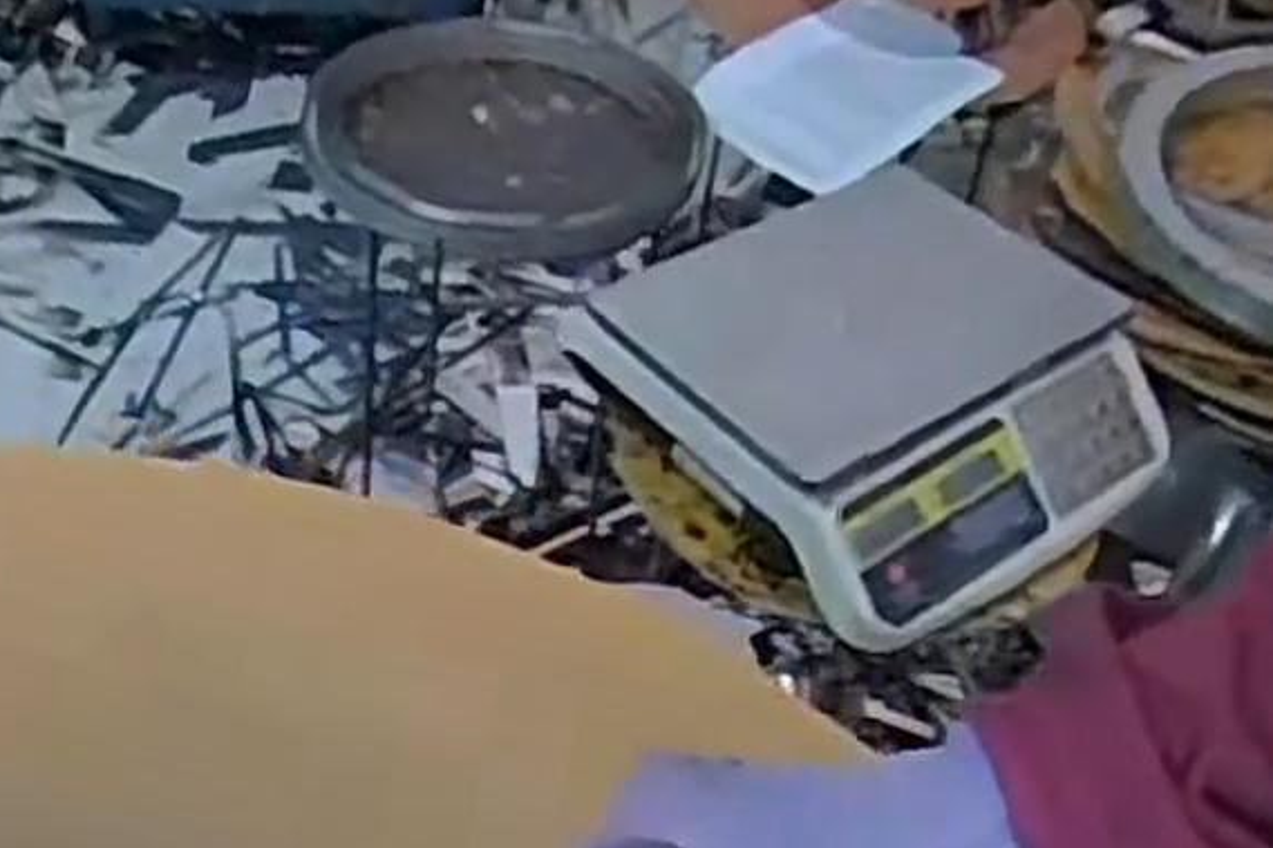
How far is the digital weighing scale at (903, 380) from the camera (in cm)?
122.5
